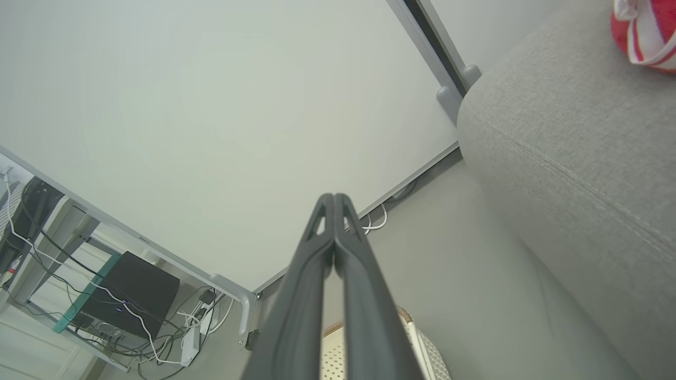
From this vantage point, how far off is the spot at (535, 74)?
28.4 centimetres
The spot at (260, 199) and the spot at (468, 282): which one is nearer to the camera?
The spot at (468, 282)
which one closer to camera, the spot at (412, 192) or the spot at (506, 275)?
The spot at (506, 275)
Depth reading at the spot at (120, 265)?
161.8 centimetres
depth of the spot at (203, 345)
114.9 centimetres
